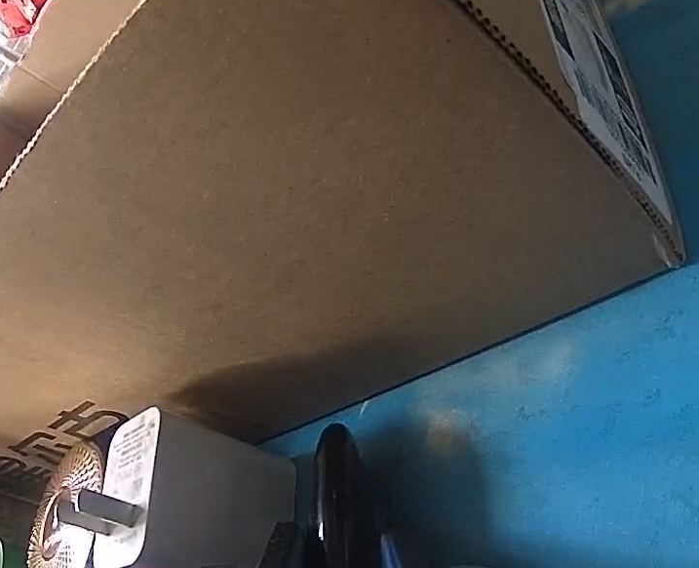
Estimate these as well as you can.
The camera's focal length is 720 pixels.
Depth reading at the point at (222,550) in cm? It's roughly 17.6 cm from the lens.
Tell which is farther away: the point at (181,235) or the point at (397,457). That's the point at (397,457).
the point at (473,538) vs the point at (484,170), which is further away My answer is the point at (473,538).
Checking: how far is the point at (658,171) from my camera right now in cm? 15.4 cm, roughly.
